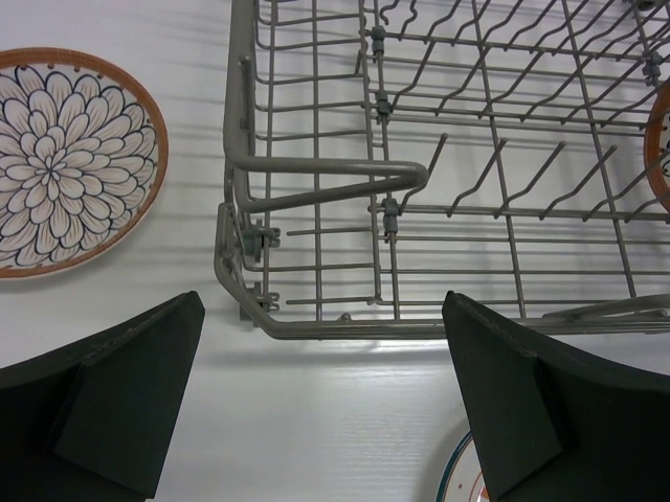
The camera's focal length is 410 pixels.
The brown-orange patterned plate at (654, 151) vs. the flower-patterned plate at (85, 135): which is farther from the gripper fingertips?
the brown-orange patterned plate

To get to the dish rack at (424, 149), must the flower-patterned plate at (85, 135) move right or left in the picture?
right

